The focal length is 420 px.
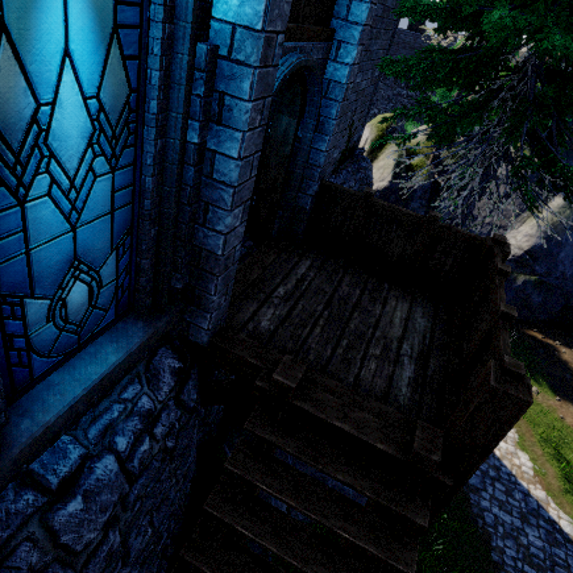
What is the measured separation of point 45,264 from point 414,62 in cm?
679

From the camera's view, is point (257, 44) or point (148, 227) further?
point (148, 227)

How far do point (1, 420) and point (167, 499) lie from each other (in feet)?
9.18

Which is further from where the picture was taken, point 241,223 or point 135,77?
point 241,223

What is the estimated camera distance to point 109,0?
218 cm

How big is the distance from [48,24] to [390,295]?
5.47 m

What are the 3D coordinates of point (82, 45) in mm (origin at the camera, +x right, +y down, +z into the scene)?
(-1108, -1307, 2144)

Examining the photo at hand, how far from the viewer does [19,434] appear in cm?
281

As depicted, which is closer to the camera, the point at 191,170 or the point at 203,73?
the point at 203,73

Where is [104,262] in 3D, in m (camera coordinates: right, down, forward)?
(-1.40, -0.19, 3.15)

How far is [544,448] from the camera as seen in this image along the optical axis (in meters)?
15.6

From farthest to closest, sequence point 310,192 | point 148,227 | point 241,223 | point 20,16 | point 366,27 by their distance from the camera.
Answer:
point 310,192 > point 366,27 > point 241,223 > point 148,227 > point 20,16

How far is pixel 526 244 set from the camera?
22.2 metres

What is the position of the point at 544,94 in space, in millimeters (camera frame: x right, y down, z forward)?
(4458, -3363, 7346)

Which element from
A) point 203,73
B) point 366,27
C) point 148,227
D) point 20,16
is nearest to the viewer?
point 20,16

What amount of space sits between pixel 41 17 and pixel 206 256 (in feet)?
7.97

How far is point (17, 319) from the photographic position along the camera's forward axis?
2.57 metres

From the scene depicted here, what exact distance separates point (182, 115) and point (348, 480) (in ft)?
11.3

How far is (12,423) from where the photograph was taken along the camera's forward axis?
2.81 metres

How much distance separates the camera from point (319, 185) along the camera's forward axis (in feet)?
21.8

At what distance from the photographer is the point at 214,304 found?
4.36 meters

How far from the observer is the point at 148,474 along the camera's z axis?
4.11m

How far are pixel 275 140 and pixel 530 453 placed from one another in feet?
49.6
